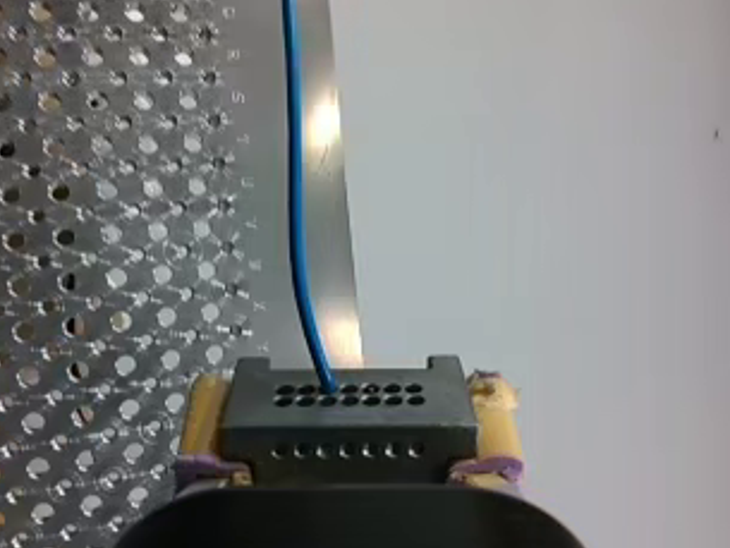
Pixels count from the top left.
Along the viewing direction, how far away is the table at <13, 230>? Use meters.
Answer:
It's 0.315 meters away.
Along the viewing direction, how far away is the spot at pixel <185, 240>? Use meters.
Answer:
It's 0.343 meters away.
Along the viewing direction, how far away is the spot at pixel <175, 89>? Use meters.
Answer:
It's 0.344 meters away.
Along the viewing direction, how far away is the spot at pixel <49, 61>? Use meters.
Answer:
It's 0.327 meters away.
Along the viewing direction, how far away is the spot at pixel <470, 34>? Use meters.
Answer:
It's 0.411 meters away.
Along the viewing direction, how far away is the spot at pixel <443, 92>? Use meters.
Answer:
It's 0.405 meters away.
